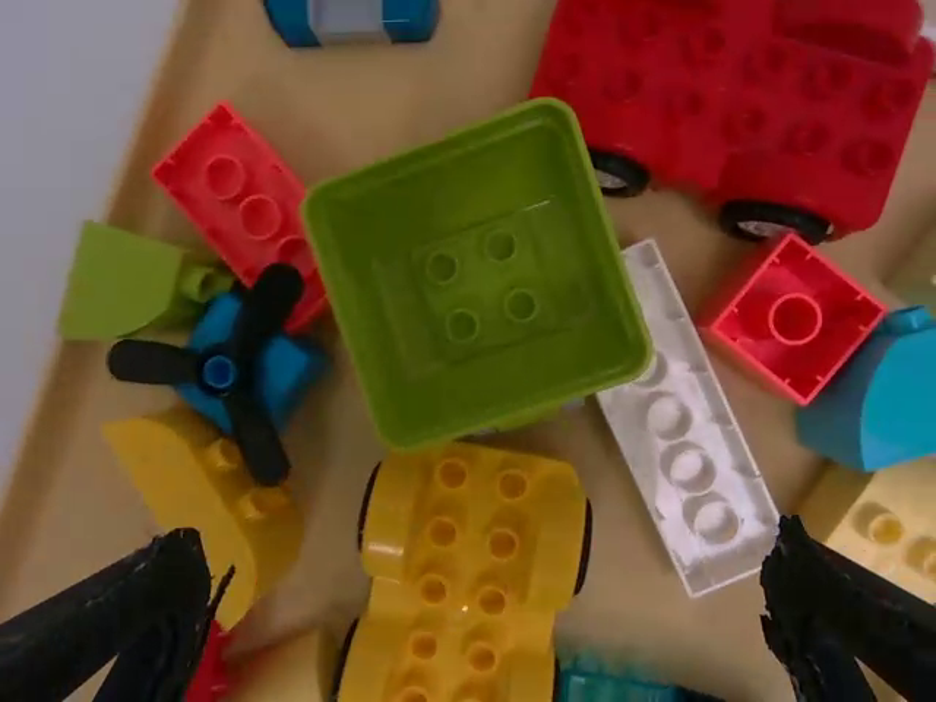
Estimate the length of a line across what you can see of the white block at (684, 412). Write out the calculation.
True size ≈ 3.1 cm
Edge pixels: (618, 442), (725, 395)
Size in the image = sqrt((725 - 618)^2 + (442 - 395)^2) = 117 px
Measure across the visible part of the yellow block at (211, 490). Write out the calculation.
True size ≈ 5.7 cm
Edge pixels: (163, 413), (271, 587)
Size in the image = sqrt((271 - 163)^2 + (587 - 413)^2) = 205 px
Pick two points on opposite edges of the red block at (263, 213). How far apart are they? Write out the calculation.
True size ≈ 3.2 cm
Edge pixels: (218, 252), (300, 183)
Size in the image = sqrt((300 - 218)^2 + (252 - 183)^2) = 107 px
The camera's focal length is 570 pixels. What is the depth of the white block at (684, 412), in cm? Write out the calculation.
Distance = focal length * true size / size in the image = 570 * 3.1 / 117 = 15.1 cm
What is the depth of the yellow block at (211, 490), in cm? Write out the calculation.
Distance = focal length * true size / size in the image = 570 * 5.7 / 205 = 15.8 cm
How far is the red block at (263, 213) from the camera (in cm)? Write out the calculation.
Distance = focal length * true size / size in the image = 570 * 3.2 / 107 = 17.0 cm
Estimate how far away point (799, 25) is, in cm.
14.1
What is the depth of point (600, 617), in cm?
17.6
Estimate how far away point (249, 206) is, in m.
0.17
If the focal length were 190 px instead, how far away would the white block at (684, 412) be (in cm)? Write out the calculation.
Distance = focal length * true size / size in the image = 190 * 3.1 / 117 = 5.0 cm
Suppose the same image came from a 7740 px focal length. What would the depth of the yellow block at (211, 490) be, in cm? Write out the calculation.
Distance = focal length * true size / size in the image = 7740 * 5.7 / 205 = 215.2 cm
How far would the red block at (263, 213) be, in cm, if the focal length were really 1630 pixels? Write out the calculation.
Distance = focal length * true size / size in the image = 1630 * 3.2 / 107 = 48.7 cm
